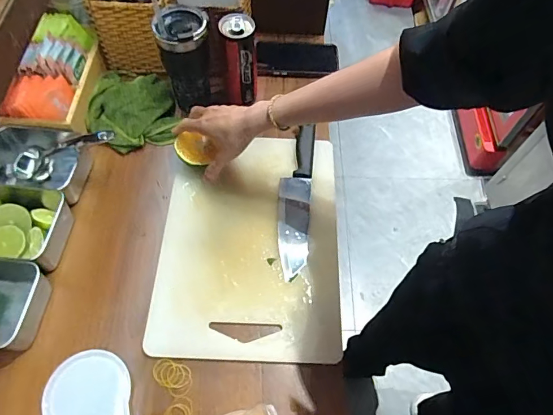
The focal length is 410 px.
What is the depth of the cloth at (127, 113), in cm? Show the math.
Endpoints: (86, 118), (180, 118)
Real size: about 15.5 cm
Size in pixels = 180 - 86 = 94 px
Distance = focal length * real size / size in pixels = 410 * 15.5 / 94 = 67.6 cm
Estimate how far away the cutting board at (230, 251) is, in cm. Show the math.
Endpoints: (258, 137), (258, 361)
Real size: about 32.2 cm
Size in pixels = 361 - 137 = 224 px
Distance = focal length * real size / size in pixels = 410 * 32.2 / 224 = 58.9 cm
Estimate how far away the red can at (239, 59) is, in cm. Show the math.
Endpoints: (235, 12), (238, 104)
Real size: about 15.0 cm
Size in pixels = sqrt((238 - 235)^2 + (104 - 12)^2) = 92 px
Distance = focal length * real size / size in pixels = 410 * 15.0 / 92 = 66.8 cm
